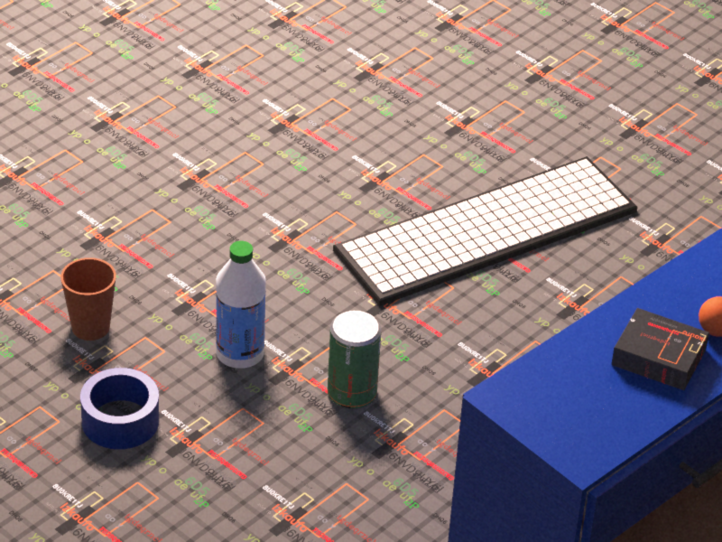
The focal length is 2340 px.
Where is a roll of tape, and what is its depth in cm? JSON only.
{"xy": [119, 390], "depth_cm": 305.3}
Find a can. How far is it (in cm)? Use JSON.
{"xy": [354, 359], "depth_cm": 300.6}
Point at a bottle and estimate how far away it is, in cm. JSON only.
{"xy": [240, 309], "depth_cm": 304.8}
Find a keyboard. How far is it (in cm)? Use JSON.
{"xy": [483, 230], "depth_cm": 332.3}
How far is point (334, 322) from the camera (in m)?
3.015
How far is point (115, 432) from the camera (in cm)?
297.9
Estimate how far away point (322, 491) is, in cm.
296.1
